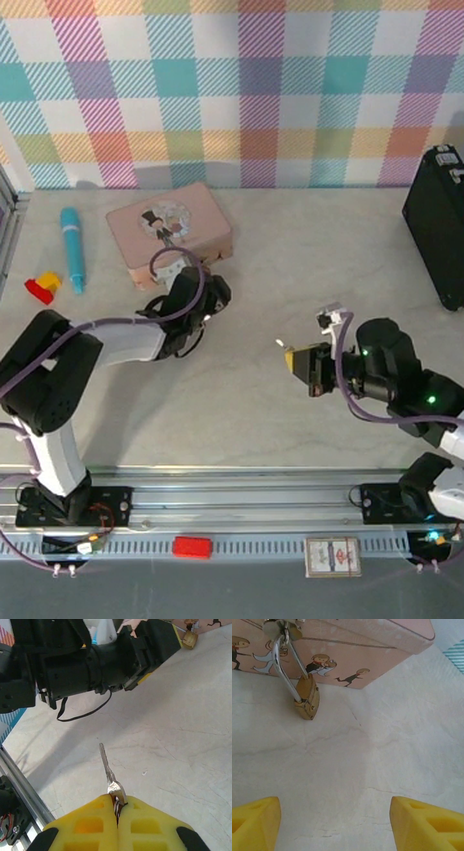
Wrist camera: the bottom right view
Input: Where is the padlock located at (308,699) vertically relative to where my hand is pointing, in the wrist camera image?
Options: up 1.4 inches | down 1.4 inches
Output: up 1.4 inches
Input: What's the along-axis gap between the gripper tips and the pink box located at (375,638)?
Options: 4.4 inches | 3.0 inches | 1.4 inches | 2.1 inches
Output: 3.0 inches
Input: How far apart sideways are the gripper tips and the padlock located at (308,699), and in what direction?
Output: left 0.8 inches
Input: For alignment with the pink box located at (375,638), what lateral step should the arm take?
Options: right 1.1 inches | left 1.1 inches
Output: right 1.1 inches
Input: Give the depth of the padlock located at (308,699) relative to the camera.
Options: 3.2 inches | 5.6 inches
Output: 5.6 inches
